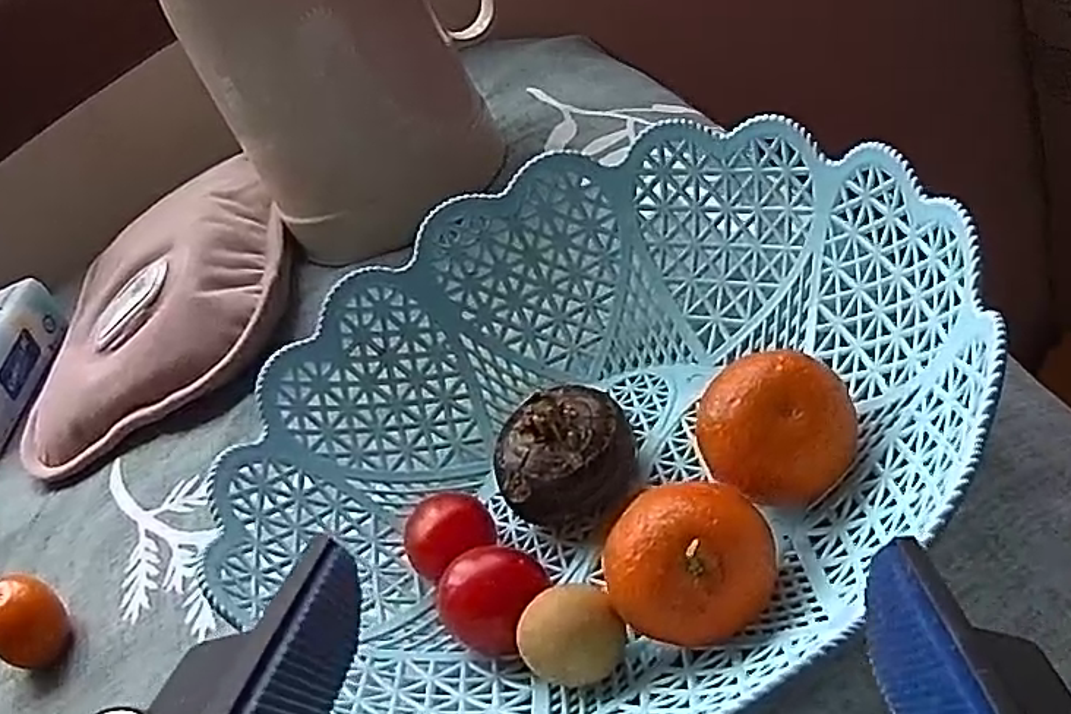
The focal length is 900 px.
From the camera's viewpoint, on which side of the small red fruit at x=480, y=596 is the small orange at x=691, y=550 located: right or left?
Right.
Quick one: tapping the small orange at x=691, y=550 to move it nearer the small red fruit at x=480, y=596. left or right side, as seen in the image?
Right.
